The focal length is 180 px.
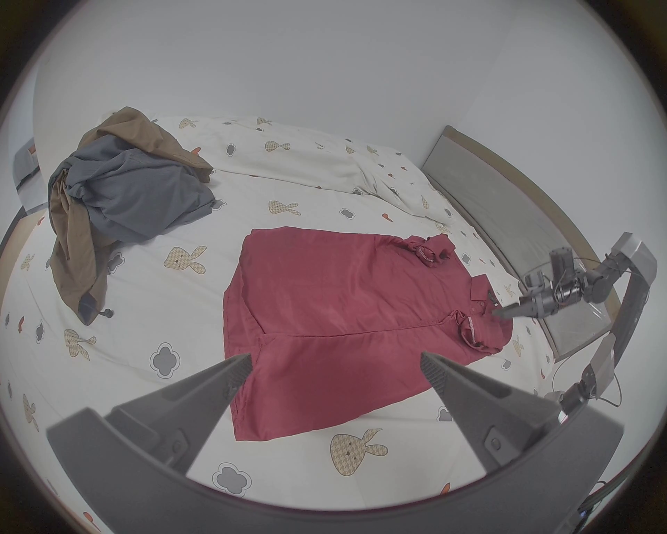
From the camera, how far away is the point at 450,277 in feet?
1.498

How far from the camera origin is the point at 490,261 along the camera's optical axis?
26.19 inches

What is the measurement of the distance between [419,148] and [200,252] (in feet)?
4.663

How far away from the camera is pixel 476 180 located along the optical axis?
0.821 meters

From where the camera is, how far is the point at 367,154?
815mm

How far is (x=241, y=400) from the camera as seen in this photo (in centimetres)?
16.4

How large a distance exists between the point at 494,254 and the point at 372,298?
89.3cm

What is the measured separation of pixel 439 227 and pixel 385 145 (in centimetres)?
70.4

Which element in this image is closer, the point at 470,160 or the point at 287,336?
the point at 287,336

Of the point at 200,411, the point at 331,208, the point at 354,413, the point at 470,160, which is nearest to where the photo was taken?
the point at 200,411

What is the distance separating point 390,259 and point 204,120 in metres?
0.868

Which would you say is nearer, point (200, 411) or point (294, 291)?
point (200, 411)

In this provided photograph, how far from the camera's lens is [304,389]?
0.195 meters

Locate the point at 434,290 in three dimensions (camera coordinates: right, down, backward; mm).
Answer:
(250, 55, -408)

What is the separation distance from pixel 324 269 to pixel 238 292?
0.157m

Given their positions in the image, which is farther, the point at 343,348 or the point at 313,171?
the point at 313,171

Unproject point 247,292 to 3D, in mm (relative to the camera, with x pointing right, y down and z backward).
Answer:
(-129, 36, -255)

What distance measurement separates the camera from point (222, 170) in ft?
1.515

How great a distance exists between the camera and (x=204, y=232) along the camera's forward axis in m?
0.311

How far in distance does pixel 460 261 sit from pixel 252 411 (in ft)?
2.180

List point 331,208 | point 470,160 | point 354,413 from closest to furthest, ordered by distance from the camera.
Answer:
1. point 354,413
2. point 331,208
3. point 470,160

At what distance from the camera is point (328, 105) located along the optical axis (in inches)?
28.75

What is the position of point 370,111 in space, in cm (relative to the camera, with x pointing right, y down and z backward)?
(21.1, -87.4, -79.6)
